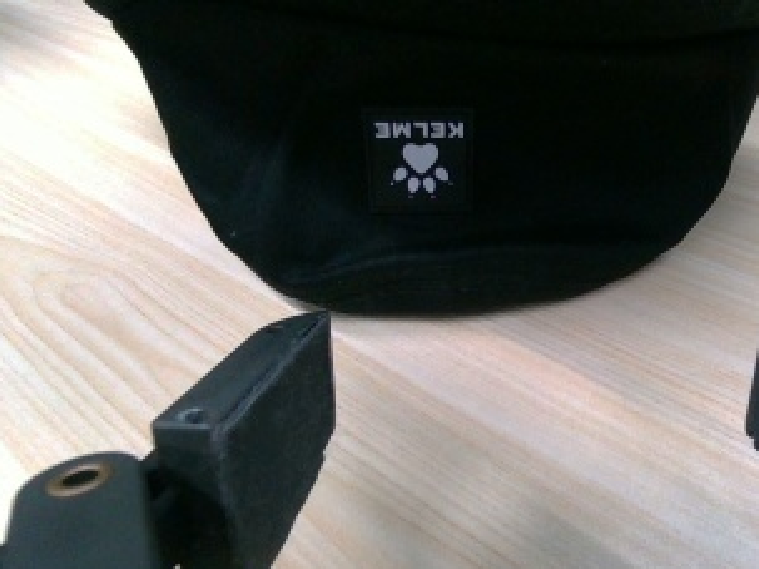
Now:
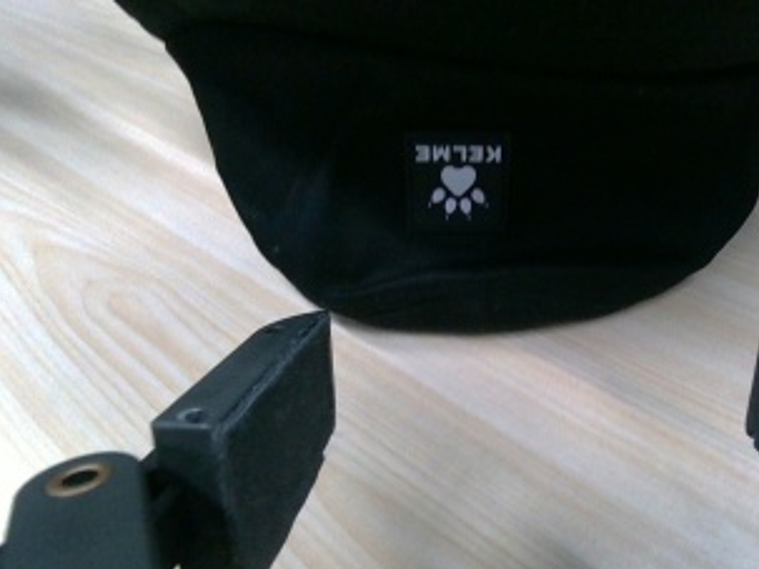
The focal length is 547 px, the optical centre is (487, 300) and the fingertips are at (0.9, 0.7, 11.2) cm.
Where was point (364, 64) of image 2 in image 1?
[315, 34]
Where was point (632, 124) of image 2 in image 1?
[597, 96]
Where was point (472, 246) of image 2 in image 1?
[437, 227]
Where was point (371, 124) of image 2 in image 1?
[326, 98]
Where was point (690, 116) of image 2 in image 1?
[656, 88]
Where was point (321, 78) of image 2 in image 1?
[270, 51]
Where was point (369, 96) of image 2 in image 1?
[322, 69]
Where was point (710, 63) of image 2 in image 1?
[674, 32]
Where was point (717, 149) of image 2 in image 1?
[685, 122]
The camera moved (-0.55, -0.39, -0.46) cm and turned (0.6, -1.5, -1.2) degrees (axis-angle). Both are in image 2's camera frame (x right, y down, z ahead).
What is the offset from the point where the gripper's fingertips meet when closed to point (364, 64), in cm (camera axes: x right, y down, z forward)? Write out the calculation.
In image 1: (315, 34)
Lens distortion: small
Corrected for the turn = (315, 34) rotated by (-0.6, 1.5, 1.2) degrees = (337, 40)
Disparity in x = 337 - 364 = -27 px
Pixels from centre = 337 - 487 = -150 px
Depth = (focal length * move right - pixels from centre * move ahead) / disparity = (547 * (-0.55) - (-150) * (-0.46)) / (-27) = (-300.85 - 69) / (-27) = -369.85 / (-27) = 13.7 cm
Right of the camera = (x - centre x) * depth / focal length = (364 - 487) * 13.7 / 547 = -3.1 cm
Down from the camera = (y - centre y) * depth / focal length = (64 - 300) * 13.7 / 547 = -5.9 cm
Offset = (right, down, depth) - fingertips = (-3.1, -5.9, 13.7) - (0.9, 0.7, 11.2) = (-4.0, -6.6, 2.5) cm
Would the fingertips close on that exact spot? no
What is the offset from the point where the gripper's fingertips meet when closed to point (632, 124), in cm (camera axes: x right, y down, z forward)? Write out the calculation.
In image 1: (597, 96)
Lens distortion: small
Corrected for the turn = (597, 96) rotated by (-0.6, 1.5, 1.2) degrees = (616, 104)
Disparity in y = 104 - 124 = -20 px
Pixels from centre = 104 - 300 = -196 px
Depth = (focal length * move down - pixels from centre * move ahead) / disparity = (547 * (-0.39) - (-196) * (-0.46)) / (-20) = (-213.33 - 90.16) / (-20) = -303.49 / (-20) = 15.2 cm
Right of the camera = (x - centre x) * depth / focal length = (632 - 487) * 15.2 / 547 = 4.0 cm
Down from the camera = (y - centre y) * depth / focal length = (124 - 300) * 15.2 / 547 = -4.9 cm
Offset = (right, down, depth) - fingertips = (4.0, -4.9, 15.2) - (0.9, 0.7, 11.2) = (3.1, -5.6, 4.0) cm
Would the fingertips close on that exact spot? no
